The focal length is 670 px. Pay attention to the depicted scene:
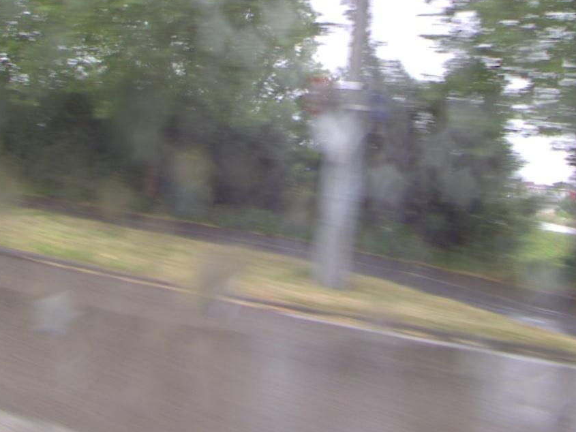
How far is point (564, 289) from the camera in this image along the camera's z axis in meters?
14.0

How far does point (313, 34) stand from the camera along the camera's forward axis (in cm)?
1304

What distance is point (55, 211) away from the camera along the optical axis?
16707 millimetres

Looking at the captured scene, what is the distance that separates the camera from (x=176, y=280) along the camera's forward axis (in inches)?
372

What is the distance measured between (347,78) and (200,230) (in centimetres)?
746

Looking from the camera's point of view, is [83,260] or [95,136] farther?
[95,136]

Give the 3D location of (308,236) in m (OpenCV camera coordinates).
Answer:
(0.50, 0.47, 17.04)

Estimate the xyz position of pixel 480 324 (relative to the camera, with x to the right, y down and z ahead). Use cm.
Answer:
(265, 143, 954)

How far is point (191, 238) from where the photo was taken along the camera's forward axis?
14631 mm

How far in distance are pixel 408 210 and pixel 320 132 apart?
12.9 feet

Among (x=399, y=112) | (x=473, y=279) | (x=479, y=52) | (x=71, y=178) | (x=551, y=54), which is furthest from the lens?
(x=71, y=178)

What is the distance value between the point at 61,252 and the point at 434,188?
11.7 meters

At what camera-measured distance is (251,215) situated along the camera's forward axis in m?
17.9

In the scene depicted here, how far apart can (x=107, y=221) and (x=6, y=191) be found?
5803 millimetres

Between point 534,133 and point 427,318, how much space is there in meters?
8.08

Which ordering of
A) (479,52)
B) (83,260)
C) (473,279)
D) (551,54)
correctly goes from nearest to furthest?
(83,260) < (551,54) < (479,52) < (473,279)

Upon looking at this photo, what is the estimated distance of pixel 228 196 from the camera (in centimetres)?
2129

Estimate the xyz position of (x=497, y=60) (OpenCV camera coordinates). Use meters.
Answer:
(3.36, -2.40, 10.86)

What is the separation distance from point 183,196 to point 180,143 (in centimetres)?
169

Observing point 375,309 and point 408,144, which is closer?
point 375,309

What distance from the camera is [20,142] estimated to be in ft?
68.1

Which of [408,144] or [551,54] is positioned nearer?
[551,54]

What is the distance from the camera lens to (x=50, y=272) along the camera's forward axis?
9033 mm
